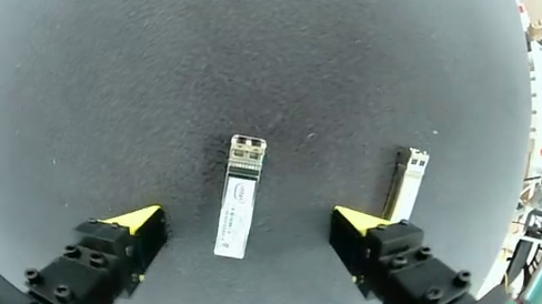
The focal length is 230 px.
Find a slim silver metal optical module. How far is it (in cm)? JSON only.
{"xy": [248, 150], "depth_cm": 9.3}
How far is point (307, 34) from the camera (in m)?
0.102
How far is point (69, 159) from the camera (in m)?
0.097
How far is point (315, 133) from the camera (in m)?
0.101
